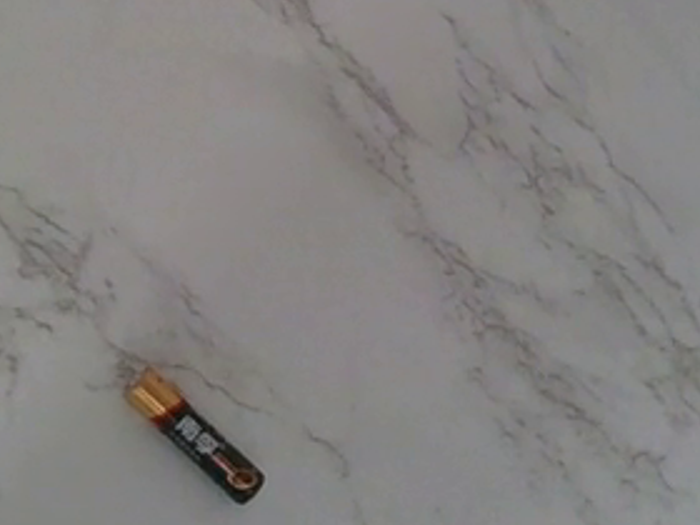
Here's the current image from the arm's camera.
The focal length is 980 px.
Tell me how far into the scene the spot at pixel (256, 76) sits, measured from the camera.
I'd estimate 303 millimeters.
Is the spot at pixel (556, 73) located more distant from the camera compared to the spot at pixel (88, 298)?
yes
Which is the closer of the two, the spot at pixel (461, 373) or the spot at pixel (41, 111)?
The spot at pixel (41, 111) is closer.
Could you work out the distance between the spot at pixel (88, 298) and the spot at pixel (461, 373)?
That's roughly 122 millimeters.
